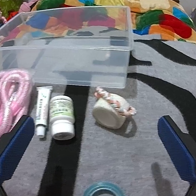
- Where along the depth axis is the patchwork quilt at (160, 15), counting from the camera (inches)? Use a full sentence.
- From the viewpoint of this photo, the patchwork quilt at (160, 15) is 25.4 inches away.
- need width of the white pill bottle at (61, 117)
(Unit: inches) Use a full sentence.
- The white pill bottle at (61, 117) has a width of 1.1 inches.
